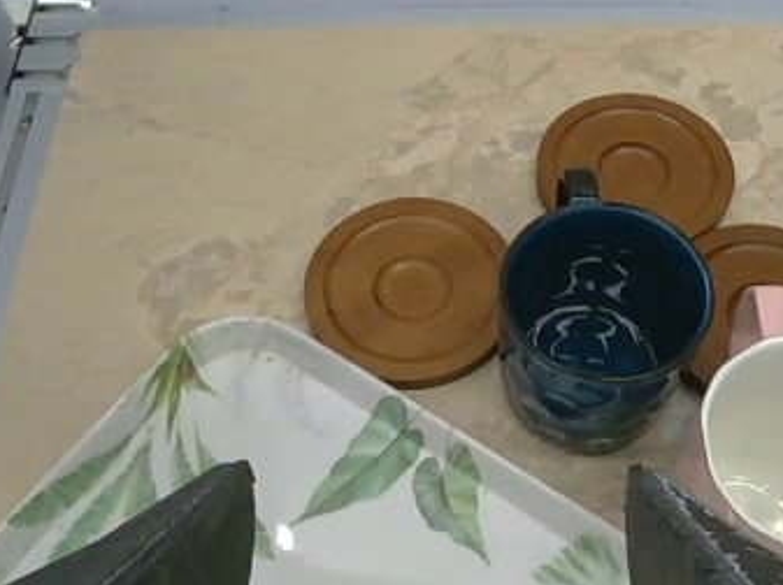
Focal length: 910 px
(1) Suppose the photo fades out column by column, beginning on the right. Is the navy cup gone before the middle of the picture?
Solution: Yes.
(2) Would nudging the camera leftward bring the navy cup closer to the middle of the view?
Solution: No.
